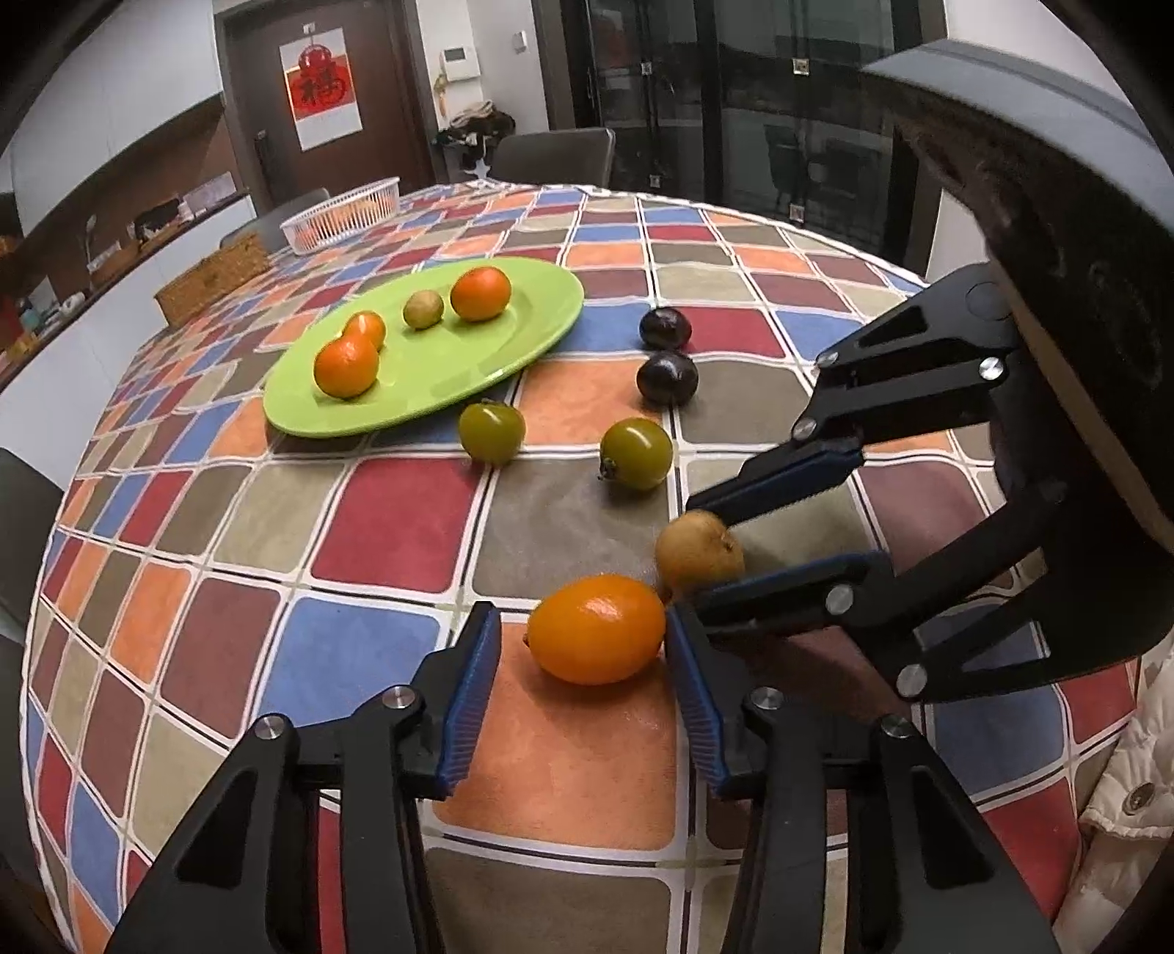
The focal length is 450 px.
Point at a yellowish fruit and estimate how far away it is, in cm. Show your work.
Position in the image: (698, 555)
Edge pixels: (656, 563), (735, 537)
Span in the image = sqrt((735 - 656)^2 + (563 - 537)^2) = 83 px
Physical span ≈ 2.4 cm
Depth = focal length * physical span / span in the image = 450 * 2.4 / 83 = 13.0 cm
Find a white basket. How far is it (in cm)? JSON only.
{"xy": [336, 220], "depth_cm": 63.0}
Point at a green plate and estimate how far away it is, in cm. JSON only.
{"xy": [454, 359], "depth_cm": 24.8}
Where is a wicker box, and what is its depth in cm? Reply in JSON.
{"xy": [226, 269], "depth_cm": 58.7}
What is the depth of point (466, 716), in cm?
7.9
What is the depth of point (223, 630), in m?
0.144
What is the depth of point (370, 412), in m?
0.202
